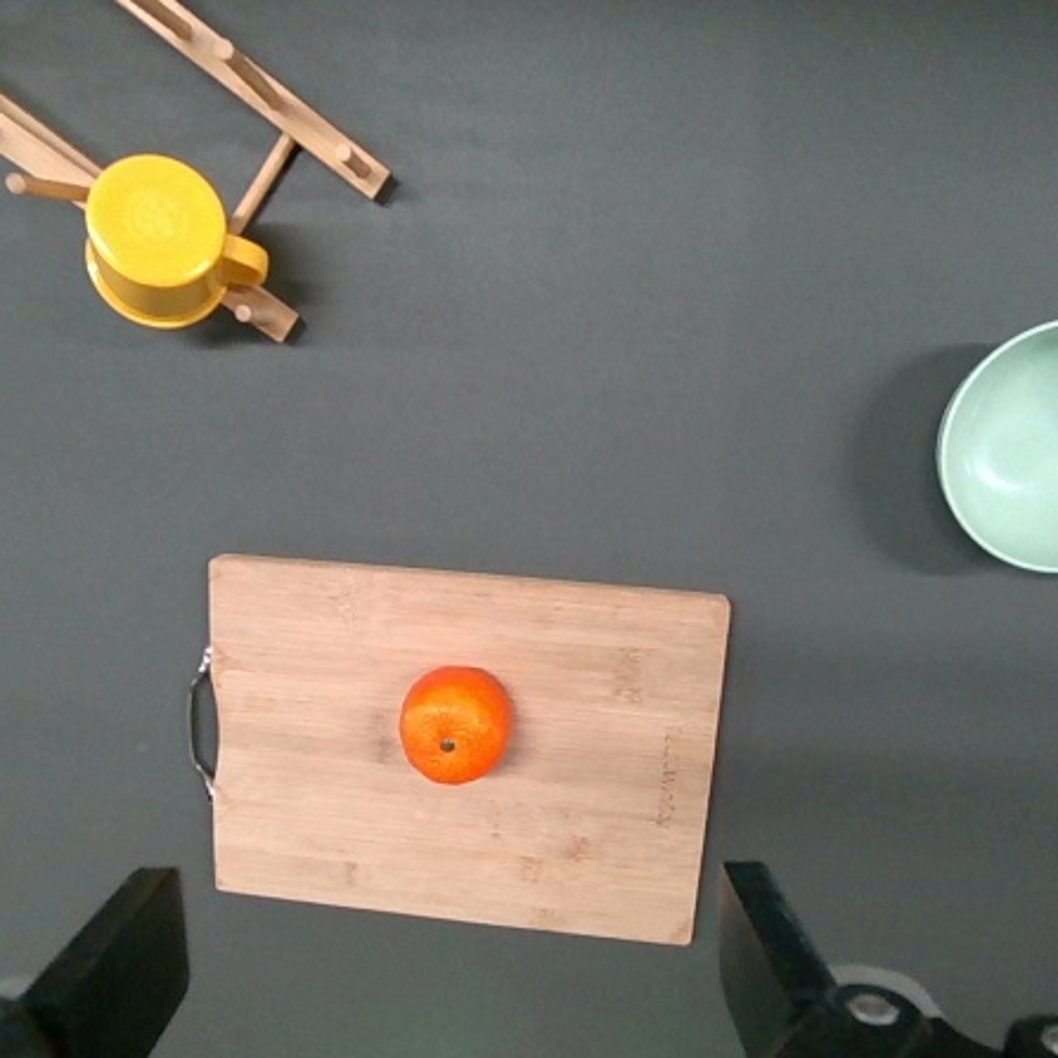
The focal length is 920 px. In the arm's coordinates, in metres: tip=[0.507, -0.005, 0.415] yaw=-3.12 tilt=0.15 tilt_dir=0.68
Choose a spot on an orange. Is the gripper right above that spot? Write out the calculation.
Orange: at (455, 708)
Where the gripper would land: (577, 556)
Gap right in the image: about -0.068 m
Gap up in the image: about -0.080 m
Image right, in the arm's axes = (cos(yaw), sin(yaw)) = (cos(-3.12), sin(-3.12)) = (-1.000, -0.022)
Image up, in the arm's axes = (-sin(yaw), cos(yaw)) = (0.022, -1.000)
Move = gap right * image right + gap up * image up = -0.068 * (-1.000, -0.022) + (-0.080) * (0.022, -1.000) = (0.066, 0.081) m
New position = tip + move = (0.507, -0.005) + (0.066, 0.081) = (0.573, 0.076) m
Length of the move = sqrt(0.066^2 + 0.081^2) = 0.104 m
Lined up (within 0.02 m)? 0.104 >= 0.02, so no
